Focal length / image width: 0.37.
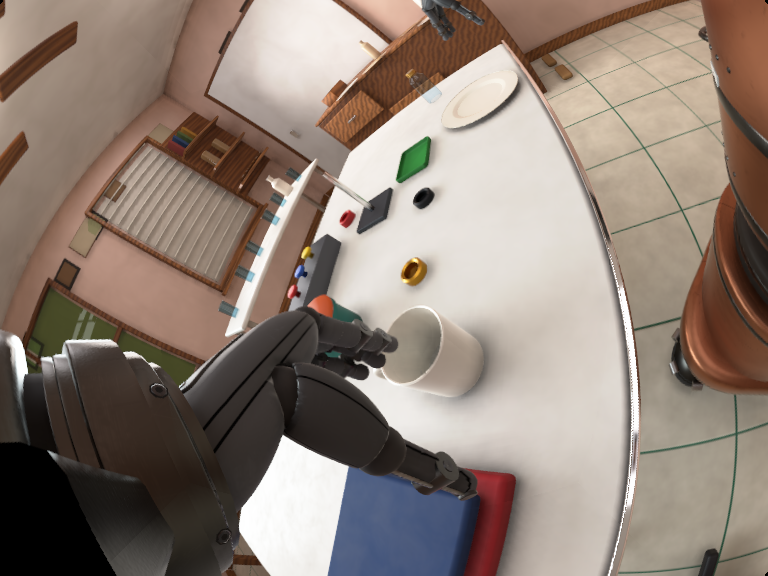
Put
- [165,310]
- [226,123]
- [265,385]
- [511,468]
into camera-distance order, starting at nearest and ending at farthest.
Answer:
1. [265,385]
2. [511,468]
3. [165,310]
4. [226,123]

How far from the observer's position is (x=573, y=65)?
1.326m

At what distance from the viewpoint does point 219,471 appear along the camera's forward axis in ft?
0.134

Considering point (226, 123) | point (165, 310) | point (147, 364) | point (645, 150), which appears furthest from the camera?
point (226, 123)

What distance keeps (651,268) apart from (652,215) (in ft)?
0.768

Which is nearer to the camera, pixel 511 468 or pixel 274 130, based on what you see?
pixel 511 468

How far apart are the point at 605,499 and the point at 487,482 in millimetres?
116

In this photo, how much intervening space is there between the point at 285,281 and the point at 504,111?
297.8 cm

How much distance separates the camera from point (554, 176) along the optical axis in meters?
0.344

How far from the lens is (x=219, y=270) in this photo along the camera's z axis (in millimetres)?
2601

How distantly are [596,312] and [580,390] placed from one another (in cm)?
8.1

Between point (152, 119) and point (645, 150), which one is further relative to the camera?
point (152, 119)

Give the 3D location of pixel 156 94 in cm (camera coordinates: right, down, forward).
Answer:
(-277.6, -236.1, 214.8)

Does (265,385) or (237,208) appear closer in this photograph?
(265,385)

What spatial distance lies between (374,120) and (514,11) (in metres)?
1.569

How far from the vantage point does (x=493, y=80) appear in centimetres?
57.3

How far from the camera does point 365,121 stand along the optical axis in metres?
1.974

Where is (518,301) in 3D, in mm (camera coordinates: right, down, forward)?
(161, 16, 318)

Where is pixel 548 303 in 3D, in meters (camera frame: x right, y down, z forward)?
(0.185, 0.017, 0.287)

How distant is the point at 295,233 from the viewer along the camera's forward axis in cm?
335.7

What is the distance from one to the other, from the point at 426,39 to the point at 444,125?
136.1cm

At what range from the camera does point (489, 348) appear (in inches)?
12.65

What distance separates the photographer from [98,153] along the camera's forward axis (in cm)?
169.9
